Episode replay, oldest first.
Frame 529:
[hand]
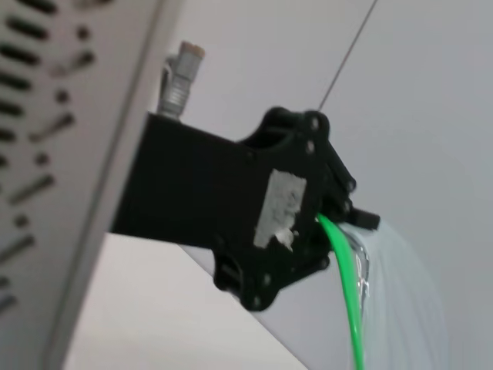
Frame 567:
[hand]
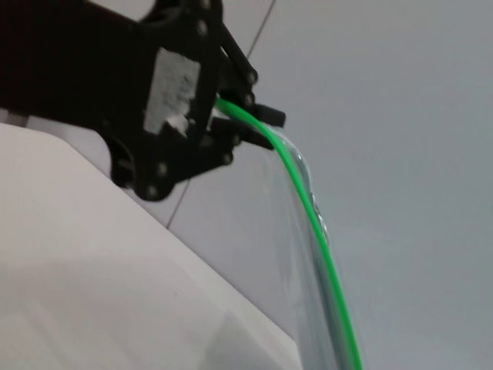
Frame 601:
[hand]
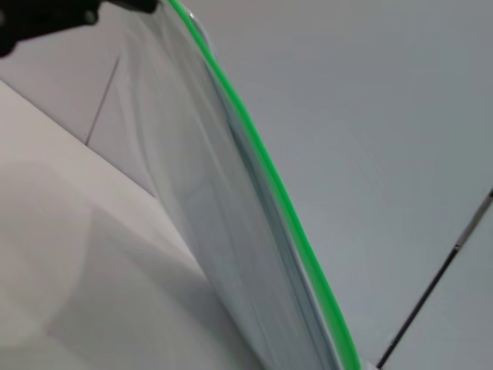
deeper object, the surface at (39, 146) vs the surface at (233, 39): the surface at (39, 146)
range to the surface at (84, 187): 0.50 m
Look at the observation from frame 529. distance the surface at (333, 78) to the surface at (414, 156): 0.11 m
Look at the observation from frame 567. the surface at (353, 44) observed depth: 0.48 m
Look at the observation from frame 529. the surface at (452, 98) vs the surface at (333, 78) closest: the surface at (452, 98)
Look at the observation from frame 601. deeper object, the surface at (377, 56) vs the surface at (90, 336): the surface at (377, 56)
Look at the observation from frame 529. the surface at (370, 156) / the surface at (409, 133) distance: 0.04 m
